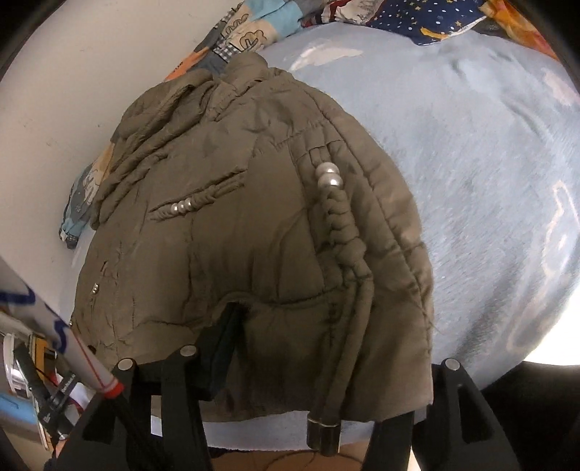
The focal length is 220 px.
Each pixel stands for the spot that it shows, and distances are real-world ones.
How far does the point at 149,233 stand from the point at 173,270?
2.73 inches

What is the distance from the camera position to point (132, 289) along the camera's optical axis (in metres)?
0.170

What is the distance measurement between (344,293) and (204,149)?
0.192 meters

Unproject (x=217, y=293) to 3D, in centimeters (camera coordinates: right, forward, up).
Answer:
(-4.1, 12.7, -2.5)

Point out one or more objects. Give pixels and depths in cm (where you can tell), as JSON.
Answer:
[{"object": "drawstring", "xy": [347, 290], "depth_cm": 8.4}, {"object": "starry dark blue cloth", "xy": [416, 18]}]

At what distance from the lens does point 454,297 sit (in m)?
0.091

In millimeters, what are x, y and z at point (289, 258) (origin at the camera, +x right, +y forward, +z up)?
(1, 101, -4)

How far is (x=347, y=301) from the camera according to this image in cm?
8.2

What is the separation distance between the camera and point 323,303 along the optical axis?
0.293 feet

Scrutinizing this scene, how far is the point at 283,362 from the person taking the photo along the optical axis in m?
0.092

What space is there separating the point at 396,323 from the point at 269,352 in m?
0.059

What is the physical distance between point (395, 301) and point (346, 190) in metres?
0.053

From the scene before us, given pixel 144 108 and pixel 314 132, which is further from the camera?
pixel 144 108

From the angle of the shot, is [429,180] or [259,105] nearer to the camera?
[429,180]

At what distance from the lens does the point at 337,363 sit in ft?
0.244

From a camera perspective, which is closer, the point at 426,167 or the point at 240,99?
the point at 426,167

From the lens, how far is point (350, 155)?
0.100 metres

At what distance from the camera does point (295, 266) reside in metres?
0.099
